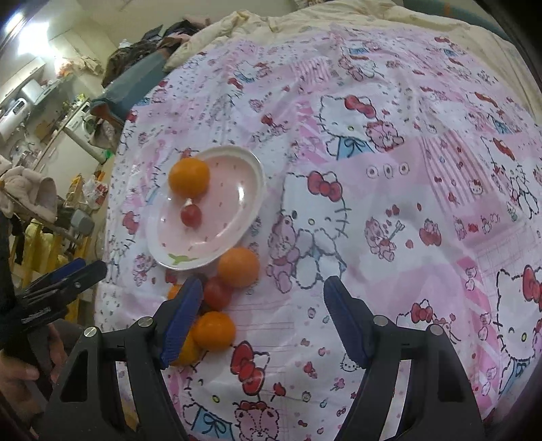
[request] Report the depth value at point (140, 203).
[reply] ~334 mm
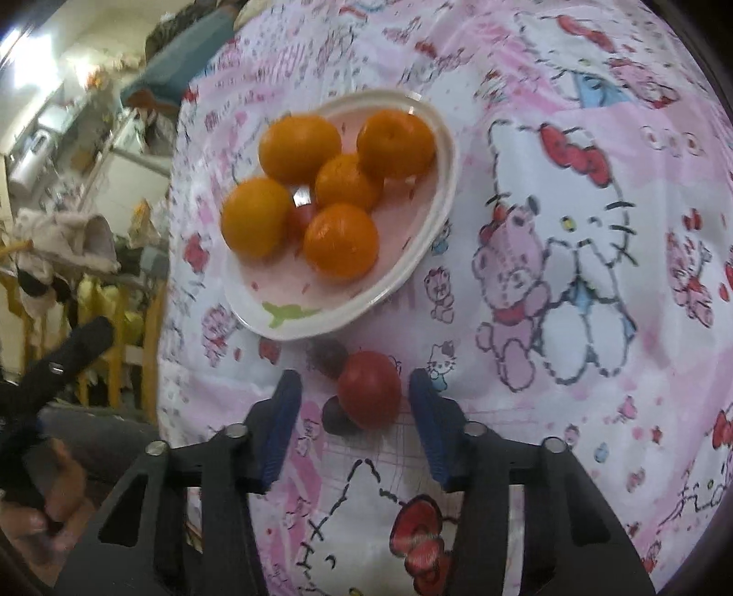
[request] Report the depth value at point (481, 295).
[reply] ~120 mm
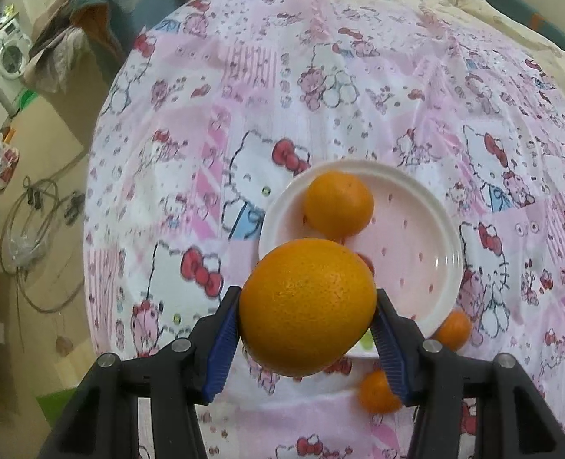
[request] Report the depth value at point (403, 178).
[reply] ~266 mm
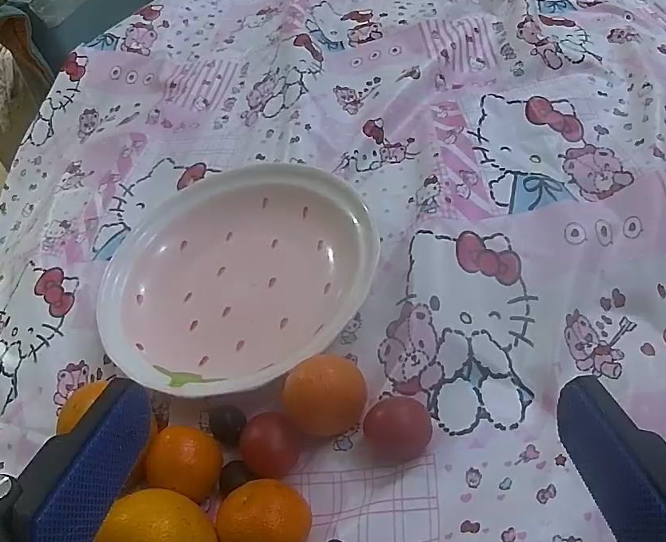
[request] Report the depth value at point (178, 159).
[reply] ~448 mm
